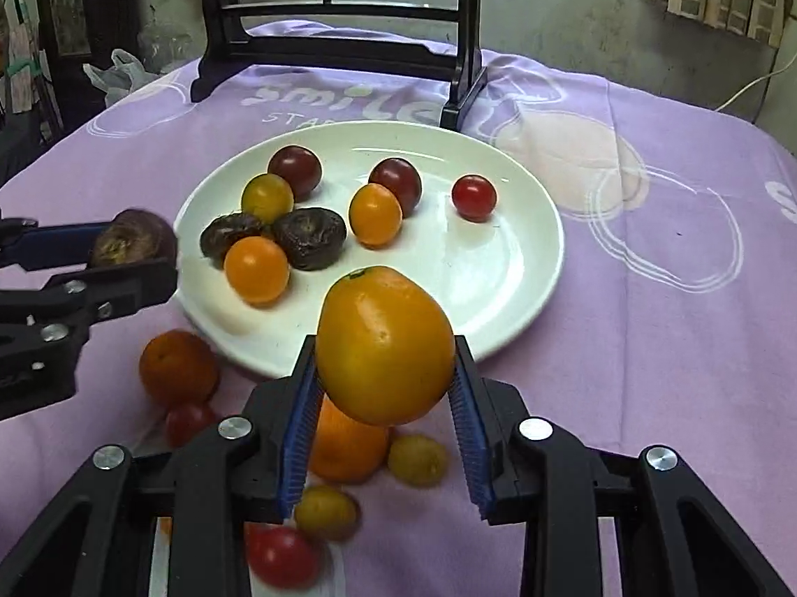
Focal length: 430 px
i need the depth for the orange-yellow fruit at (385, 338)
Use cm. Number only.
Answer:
9.5
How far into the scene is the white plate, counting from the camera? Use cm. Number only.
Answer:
26.6
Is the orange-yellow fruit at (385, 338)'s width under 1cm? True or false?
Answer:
False.
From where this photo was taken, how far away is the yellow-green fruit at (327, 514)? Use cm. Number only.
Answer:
14.9
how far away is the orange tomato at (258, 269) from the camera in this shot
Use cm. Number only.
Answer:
23.2
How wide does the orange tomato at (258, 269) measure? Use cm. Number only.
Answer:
3.5
